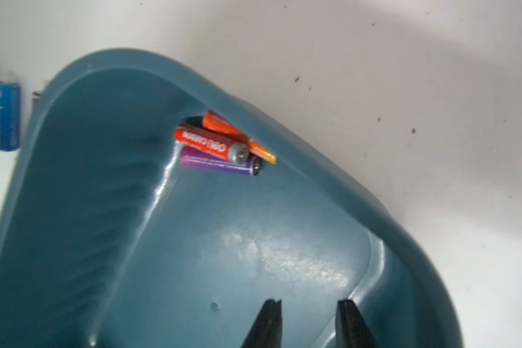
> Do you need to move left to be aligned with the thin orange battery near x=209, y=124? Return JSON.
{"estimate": true}
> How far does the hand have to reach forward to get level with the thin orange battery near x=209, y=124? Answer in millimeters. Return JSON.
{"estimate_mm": 65}
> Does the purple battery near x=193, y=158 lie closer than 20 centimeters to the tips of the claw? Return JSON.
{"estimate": true}
